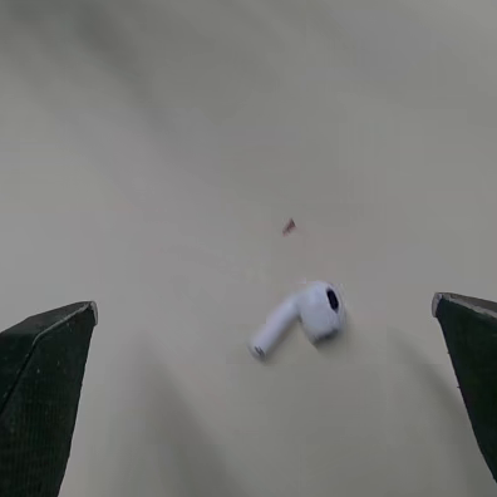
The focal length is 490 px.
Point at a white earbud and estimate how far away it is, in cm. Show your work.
Position in the image: (316, 306)
Endpoints: (253, 352), (339, 298)
Span in pixels = √((339 − 253)² + (352 − 298)²) = 102 px
True span ≈ 3.2 cm
Distance = focal length × true span / span in pixels = 490 × 3.2 / 102 = 15.4 cm
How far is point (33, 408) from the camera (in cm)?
7.0
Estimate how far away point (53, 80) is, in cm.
20.5
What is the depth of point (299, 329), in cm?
15.3
